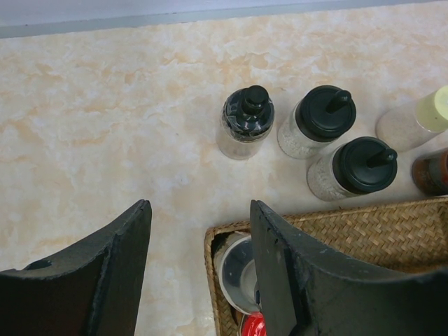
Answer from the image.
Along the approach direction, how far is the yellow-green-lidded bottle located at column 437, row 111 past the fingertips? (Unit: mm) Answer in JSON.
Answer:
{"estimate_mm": 189}
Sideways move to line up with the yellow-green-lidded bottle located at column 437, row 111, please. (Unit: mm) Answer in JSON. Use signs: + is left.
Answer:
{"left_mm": -271}
